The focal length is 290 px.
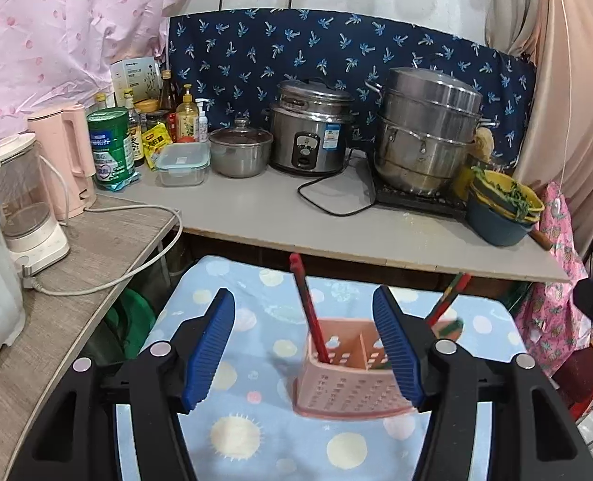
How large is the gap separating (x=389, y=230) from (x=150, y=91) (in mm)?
950

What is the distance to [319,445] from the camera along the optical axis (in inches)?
11.53

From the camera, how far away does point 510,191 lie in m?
0.58

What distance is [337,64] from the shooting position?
84.6cm

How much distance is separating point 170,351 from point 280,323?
1.269ft

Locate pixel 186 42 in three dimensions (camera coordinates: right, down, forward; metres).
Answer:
(-0.431, -0.751, 0.855)

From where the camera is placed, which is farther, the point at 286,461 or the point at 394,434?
the point at 394,434

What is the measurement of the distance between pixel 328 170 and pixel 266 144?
0.20 meters

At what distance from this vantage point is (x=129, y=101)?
0.68m

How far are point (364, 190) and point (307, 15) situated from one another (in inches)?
24.92

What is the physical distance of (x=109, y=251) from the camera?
0.45 metres

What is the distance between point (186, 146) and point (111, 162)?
0.798 ft

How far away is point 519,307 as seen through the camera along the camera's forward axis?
727mm

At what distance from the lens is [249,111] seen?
1.03 meters

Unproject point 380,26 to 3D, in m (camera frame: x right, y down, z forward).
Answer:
(0.281, -0.712, 0.738)

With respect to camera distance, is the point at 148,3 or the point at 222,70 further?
the point at 222,70

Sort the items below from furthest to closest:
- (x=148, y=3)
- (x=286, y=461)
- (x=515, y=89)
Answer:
1. (x=515, y=89)
2. (x=148, y=3)
3. (x=286, y=461)

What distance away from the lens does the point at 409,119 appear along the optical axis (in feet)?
2.02

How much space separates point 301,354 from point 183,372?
1.187 ft

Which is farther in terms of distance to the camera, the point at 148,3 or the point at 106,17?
the point at 148,3

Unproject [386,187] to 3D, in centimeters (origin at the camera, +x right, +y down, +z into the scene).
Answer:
(24.1, -14.1, 73.5)

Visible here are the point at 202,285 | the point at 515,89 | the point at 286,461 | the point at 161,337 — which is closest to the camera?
the point at 286,461

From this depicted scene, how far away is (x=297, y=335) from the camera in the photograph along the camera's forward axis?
43.3 centimetres
